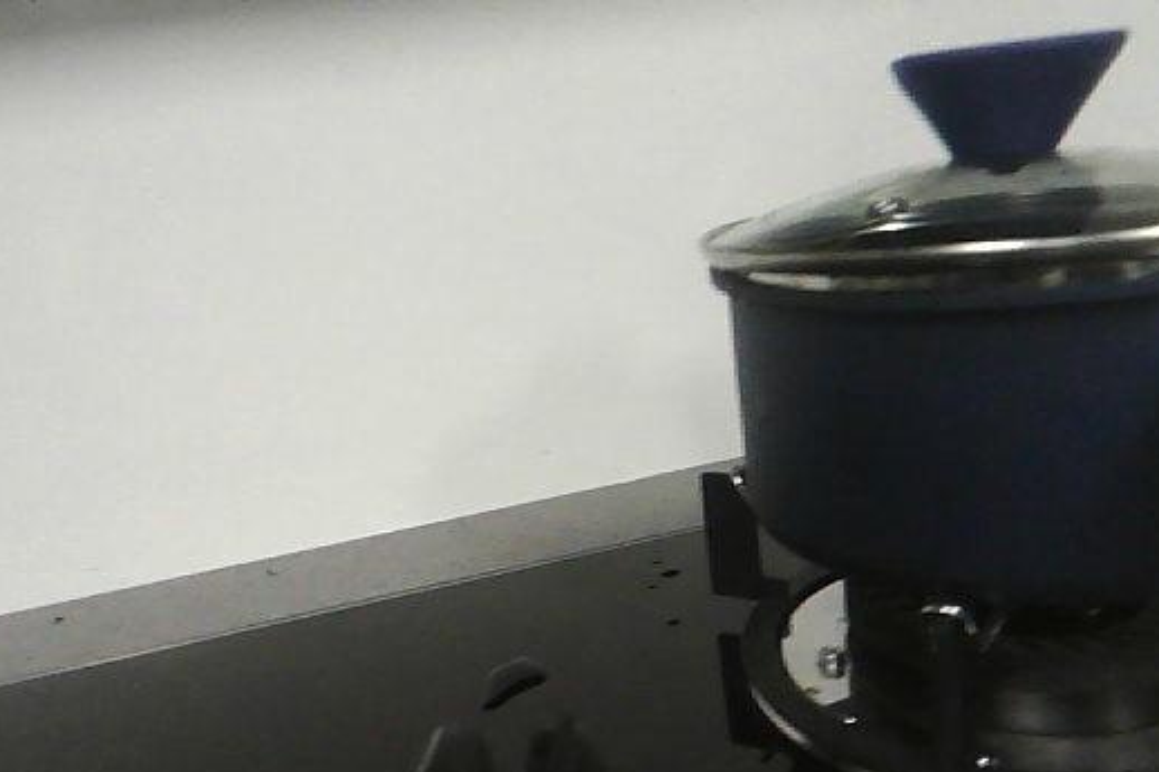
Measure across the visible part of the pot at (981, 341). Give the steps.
Actual size ≈ 14.2 cm
Edge pixels: (964, 50), (964, 596)
Apparent size = 596 − 50 = 546 px
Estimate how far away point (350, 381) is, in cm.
55.4
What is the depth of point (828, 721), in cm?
33.3
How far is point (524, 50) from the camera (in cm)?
52.4
